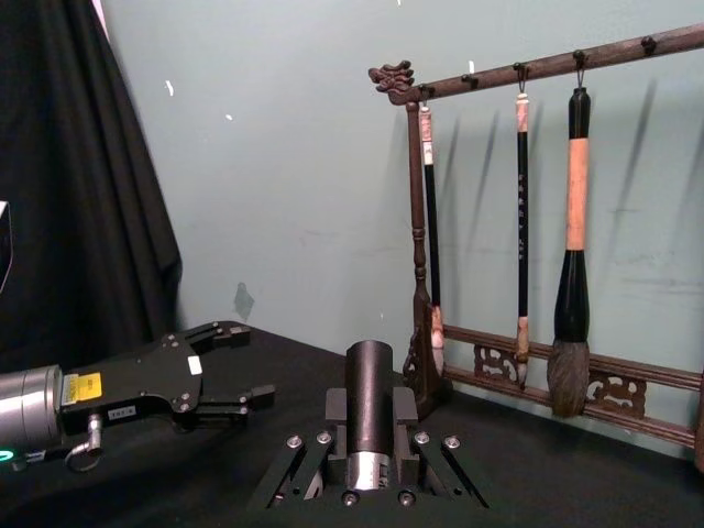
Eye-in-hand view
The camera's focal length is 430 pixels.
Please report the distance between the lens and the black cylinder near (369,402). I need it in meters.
Estimated at 0.153 meters.
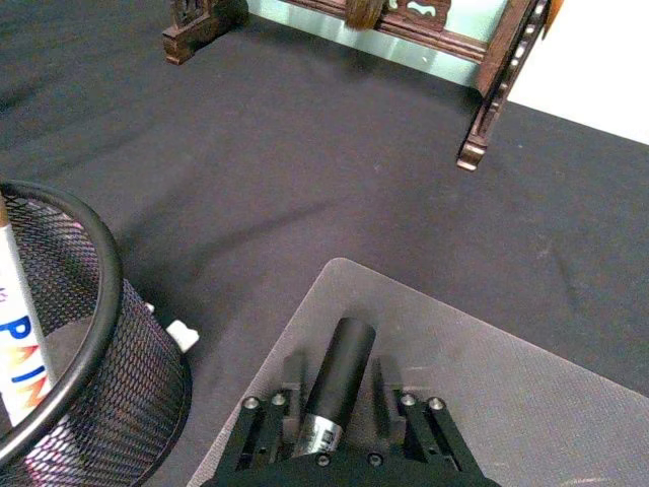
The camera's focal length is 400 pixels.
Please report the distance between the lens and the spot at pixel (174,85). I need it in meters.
Estimated at 0.310 meters.
